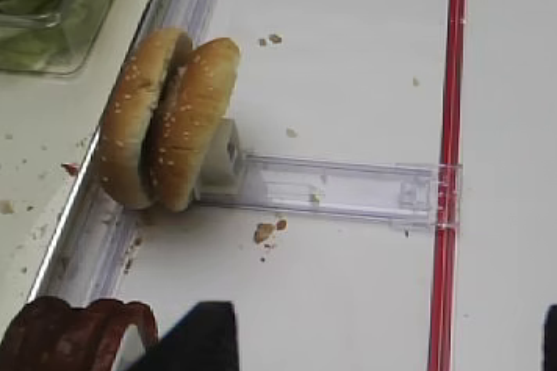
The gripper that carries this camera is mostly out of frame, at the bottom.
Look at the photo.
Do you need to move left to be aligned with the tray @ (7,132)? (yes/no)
Yes.

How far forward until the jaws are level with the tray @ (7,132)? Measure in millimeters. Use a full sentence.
The axial distance from the jaws to the tray @ (7,132) is 297 mm.

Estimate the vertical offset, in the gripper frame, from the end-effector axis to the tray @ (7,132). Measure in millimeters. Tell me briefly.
Move the gripper 71 mm down.

